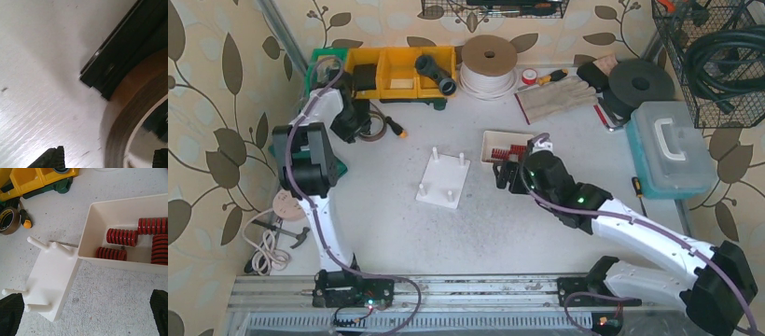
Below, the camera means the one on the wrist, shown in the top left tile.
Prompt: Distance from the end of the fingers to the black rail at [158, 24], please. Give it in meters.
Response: 0.070 meters

